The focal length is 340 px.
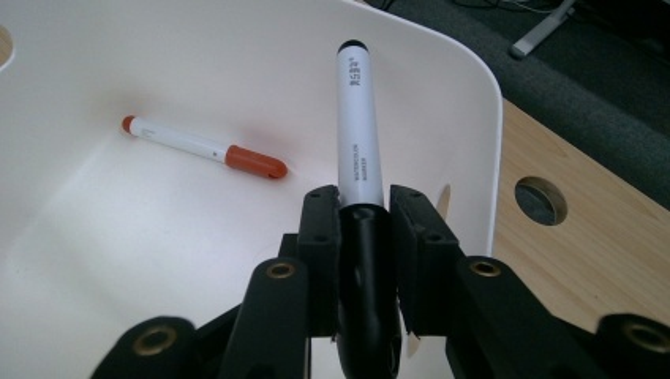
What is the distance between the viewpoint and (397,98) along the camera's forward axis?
19.4 cm

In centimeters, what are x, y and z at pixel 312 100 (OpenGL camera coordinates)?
(-1.4, 5.8, -22.0)

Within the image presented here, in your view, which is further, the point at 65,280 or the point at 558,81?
the point at 558,81

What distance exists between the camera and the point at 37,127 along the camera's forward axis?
218mm

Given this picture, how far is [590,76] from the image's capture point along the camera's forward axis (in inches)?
57.58

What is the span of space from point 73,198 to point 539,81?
63.81 inches

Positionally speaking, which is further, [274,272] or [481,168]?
[481,168]

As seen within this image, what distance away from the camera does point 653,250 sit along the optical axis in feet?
0.98

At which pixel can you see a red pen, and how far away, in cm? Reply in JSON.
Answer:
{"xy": [203, 147], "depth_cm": 26.5}

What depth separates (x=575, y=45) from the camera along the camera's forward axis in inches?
61.46

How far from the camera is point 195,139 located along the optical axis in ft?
0.88

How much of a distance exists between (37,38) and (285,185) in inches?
6.87

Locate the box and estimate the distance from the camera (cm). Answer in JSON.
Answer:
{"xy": [474, 101], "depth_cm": 16.0}

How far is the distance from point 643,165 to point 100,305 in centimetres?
167.0

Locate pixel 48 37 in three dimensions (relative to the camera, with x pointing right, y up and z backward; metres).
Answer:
(-0.169, 0.091, -0.202)

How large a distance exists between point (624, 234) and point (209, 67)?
37.0 cm

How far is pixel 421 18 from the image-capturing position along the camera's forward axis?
1.50m

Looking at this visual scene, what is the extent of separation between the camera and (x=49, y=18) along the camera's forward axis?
19.7 centimetres

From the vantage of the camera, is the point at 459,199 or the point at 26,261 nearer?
the point at 459,199
